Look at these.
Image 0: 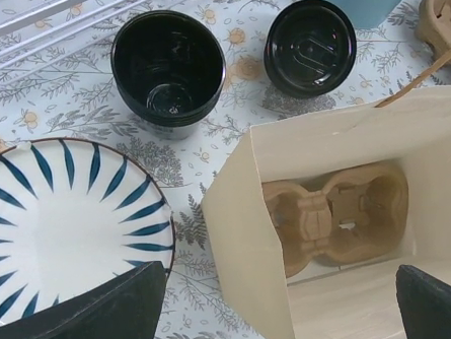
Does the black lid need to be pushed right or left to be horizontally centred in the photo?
left

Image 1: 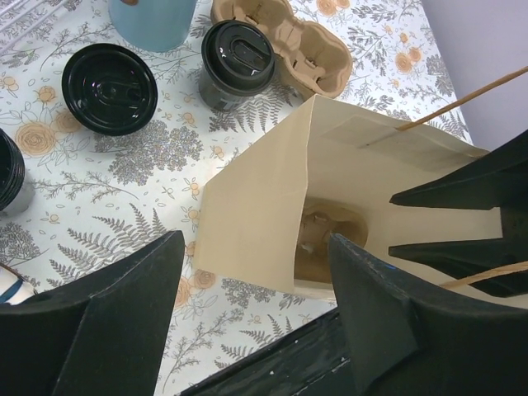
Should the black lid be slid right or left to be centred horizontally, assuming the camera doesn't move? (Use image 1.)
right

